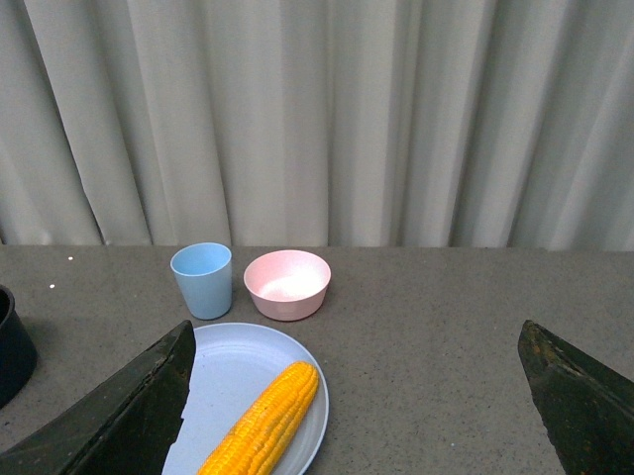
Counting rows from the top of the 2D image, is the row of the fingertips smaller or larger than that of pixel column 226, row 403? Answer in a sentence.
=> The row number is smaller for the fingertips.
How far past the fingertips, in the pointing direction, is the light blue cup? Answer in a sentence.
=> The axial distance from the jaws to the light blue cup is 33.1cm.
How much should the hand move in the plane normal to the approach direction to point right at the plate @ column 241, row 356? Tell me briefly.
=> Move 10.0cm to the left and 28.5cm down.
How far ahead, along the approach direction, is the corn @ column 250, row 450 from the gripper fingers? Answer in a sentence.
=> The axial distance from the jaws to the corn is 11.7cm.
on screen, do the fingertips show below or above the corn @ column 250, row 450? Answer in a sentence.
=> In the picture, the fingertips are above the corn @ column 250, row 450.
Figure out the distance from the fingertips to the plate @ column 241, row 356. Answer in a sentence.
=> The Euclidean distance from the gripper fingertips to the plate @ column 241, row 356 is 40.0cm.
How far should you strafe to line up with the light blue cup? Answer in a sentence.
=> To line the gripper up with the light blue cup, it needs to move 15.4cm to the left.
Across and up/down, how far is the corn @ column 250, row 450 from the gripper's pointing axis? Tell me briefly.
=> Move 6.4cm to the left and 24.0cm down.
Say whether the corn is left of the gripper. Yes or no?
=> yes
